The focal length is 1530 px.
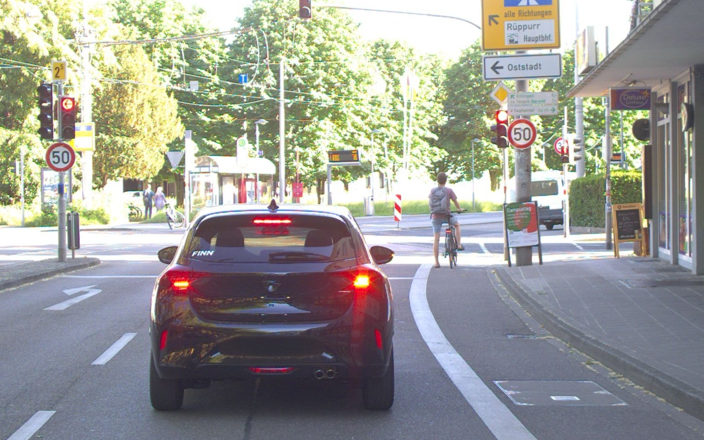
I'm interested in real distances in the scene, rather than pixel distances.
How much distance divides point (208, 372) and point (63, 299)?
12509mm

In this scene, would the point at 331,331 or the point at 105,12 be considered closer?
the point at 331,331

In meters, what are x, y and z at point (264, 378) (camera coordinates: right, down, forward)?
(-0.56, 1.01, 9.84)

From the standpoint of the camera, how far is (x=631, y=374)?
514 inches

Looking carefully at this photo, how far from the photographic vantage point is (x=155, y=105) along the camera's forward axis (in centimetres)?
7900

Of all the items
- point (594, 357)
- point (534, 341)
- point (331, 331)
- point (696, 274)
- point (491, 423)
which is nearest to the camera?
point (331, 331)

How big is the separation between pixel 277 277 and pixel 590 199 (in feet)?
139

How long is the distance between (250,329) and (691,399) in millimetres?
3374

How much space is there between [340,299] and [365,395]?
77cm

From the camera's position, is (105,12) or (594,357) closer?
(594,357)

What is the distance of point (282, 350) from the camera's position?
987 cm

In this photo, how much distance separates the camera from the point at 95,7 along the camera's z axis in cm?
7405

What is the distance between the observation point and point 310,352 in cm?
987

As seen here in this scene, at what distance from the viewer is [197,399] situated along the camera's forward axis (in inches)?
409

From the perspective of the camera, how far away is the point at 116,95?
75876 millimetres

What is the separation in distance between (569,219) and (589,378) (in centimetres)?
4425

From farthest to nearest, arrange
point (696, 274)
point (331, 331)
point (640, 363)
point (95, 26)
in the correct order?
1. point (95, 26)
2. point (696, 274)
3. point (640, 363)
4. point (331, 331)

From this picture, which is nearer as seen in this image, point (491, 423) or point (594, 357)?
point (491, 423)

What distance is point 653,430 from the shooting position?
1015cm

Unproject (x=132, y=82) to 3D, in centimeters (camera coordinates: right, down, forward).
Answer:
(-1094, -682, 7594)

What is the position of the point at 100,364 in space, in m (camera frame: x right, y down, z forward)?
(-2.27, 1.30, 13.75)

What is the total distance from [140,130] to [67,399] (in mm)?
65271

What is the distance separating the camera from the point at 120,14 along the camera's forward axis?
242 feet
